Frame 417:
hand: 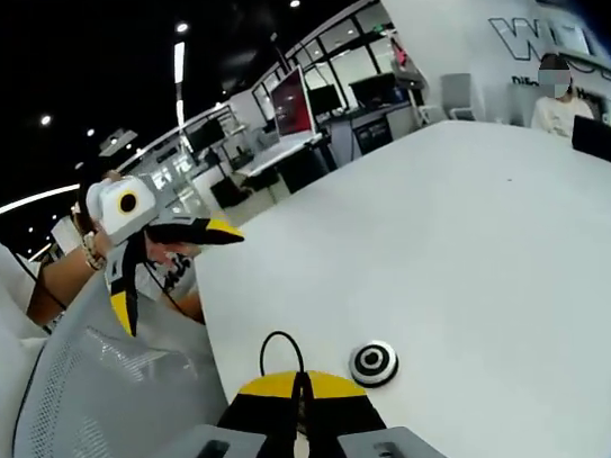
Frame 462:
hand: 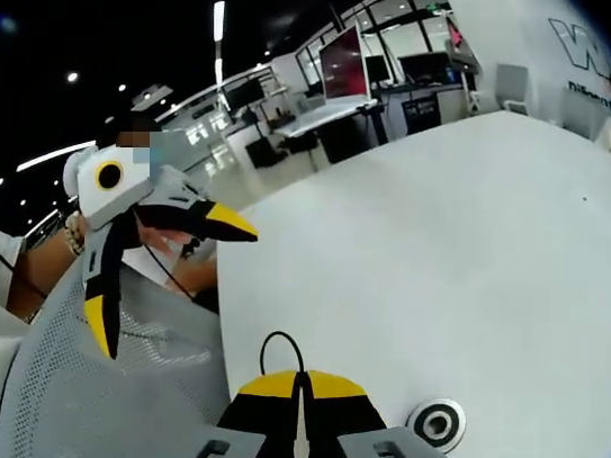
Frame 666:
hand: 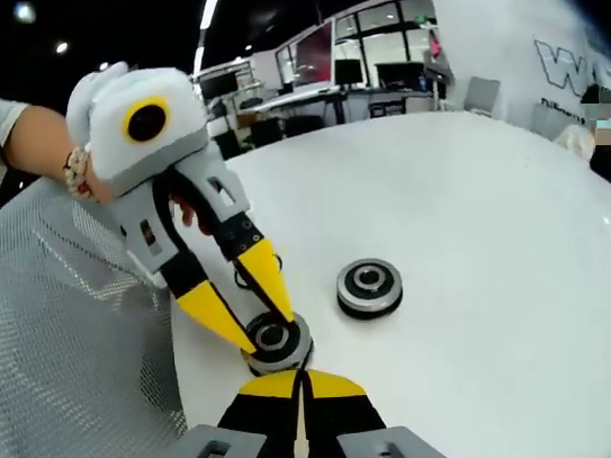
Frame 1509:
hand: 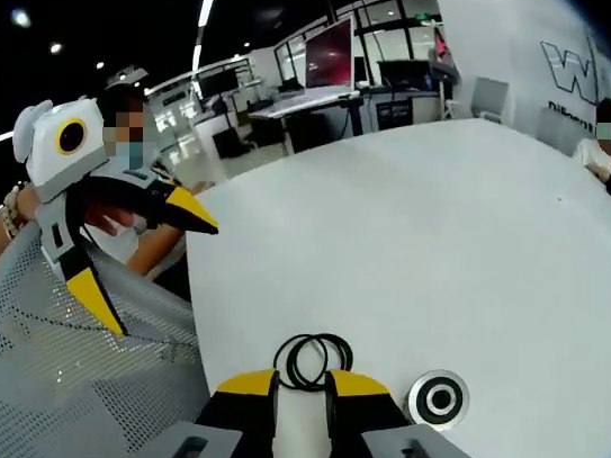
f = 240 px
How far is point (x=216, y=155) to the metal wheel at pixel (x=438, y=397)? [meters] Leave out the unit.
3.932
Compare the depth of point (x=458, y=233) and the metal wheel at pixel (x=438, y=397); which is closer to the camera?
metal wheel at pixel (x=438, y=397)
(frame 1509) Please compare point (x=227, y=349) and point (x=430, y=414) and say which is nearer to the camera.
point (x=430, y=414)
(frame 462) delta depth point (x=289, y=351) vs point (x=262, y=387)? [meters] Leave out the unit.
0.128
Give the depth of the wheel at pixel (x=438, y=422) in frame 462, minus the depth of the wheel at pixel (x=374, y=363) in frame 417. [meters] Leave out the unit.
-0.075
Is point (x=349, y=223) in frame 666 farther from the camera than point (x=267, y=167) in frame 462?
No
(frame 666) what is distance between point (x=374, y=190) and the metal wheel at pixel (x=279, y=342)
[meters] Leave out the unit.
0.213
